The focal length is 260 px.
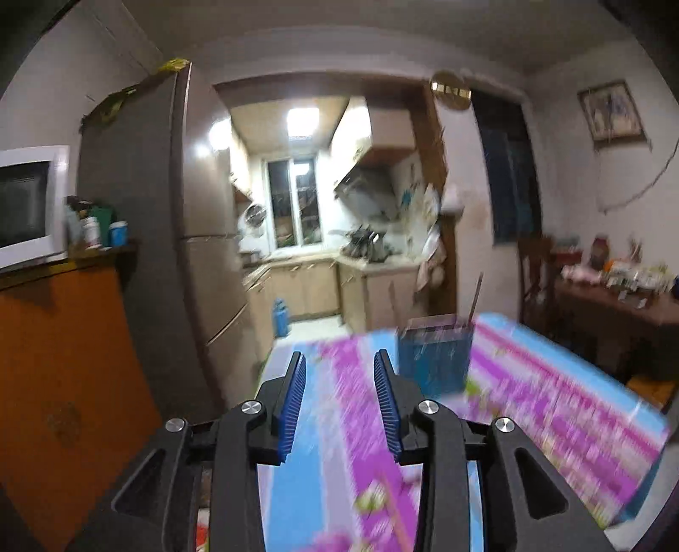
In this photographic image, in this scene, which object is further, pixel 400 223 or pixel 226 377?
pixel 400 223

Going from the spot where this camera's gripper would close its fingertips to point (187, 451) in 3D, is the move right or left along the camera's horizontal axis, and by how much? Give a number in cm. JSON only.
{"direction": "left", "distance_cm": 4.4}

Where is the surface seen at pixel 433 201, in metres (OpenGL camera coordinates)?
(0.635, 0.591, -1.602)

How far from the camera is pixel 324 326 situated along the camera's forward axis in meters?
3.076

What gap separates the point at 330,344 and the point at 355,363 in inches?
6.00

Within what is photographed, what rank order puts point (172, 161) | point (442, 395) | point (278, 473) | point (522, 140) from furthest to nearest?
point (522, 140), point (172, 161), point (442, 395), point (278, 473)

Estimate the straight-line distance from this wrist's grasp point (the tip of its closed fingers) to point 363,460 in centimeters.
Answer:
30.8

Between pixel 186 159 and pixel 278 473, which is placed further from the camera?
pixel 186 159

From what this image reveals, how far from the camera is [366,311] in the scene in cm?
191.4

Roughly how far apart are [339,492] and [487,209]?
190.6 cm

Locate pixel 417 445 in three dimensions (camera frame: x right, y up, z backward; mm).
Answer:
(22, -44, -62)

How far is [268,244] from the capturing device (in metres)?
3.505

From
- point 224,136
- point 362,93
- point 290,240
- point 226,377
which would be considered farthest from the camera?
point 290,240

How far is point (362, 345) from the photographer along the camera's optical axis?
74.6 cm

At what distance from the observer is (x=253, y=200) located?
3.273 metres

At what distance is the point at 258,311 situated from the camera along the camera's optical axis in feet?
6.523

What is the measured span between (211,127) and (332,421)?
3.812 feet

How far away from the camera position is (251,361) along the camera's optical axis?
122.6cm

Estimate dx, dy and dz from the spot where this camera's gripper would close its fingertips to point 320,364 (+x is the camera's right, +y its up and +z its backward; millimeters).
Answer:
(-47, -160, -530)

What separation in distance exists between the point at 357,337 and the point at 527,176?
2.250m

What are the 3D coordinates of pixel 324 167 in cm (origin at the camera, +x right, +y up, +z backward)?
(-21.2, 176.2, -349.4)

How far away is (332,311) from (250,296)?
1.701 meters

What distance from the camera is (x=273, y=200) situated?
3506 millimetres

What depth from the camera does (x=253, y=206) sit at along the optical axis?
3330 mm

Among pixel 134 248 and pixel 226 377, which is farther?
pixel 226 377

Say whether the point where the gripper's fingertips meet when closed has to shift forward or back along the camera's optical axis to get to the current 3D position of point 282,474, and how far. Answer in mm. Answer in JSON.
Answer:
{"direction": "forward", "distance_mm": 186}

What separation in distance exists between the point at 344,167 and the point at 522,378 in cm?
260.8
